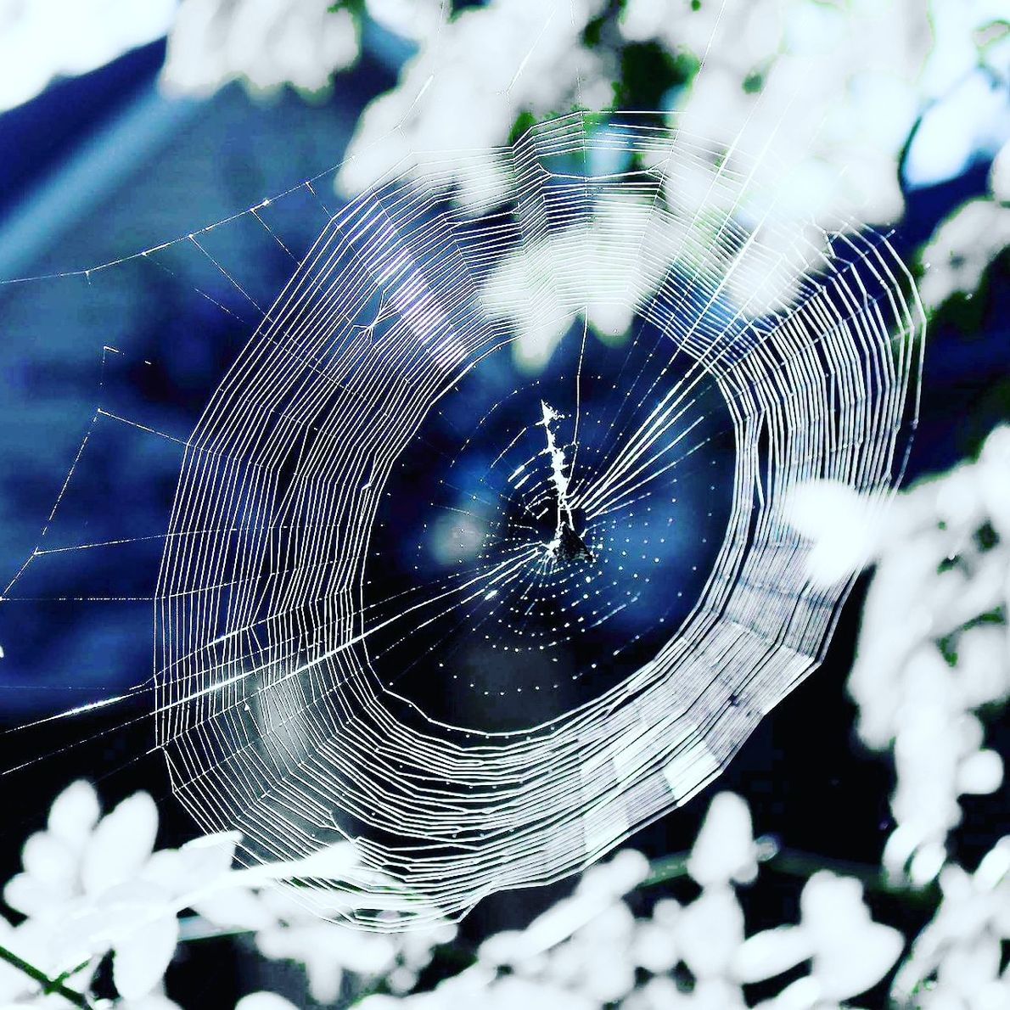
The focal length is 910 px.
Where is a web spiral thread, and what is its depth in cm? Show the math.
Location: (368, 405)
Edge pixels: (242, 829), (775, 187)
Span in pixels = sqrt((775 - 242)^2 + (829 - 187)^2) = 834 px
True span: about 20.0 cm
Distance = focal length * true span / span in pixels = 910 * 20.0 / 834 = 21.8 cm
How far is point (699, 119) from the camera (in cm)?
20.1
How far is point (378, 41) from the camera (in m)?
0.188
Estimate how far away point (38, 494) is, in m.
0.183
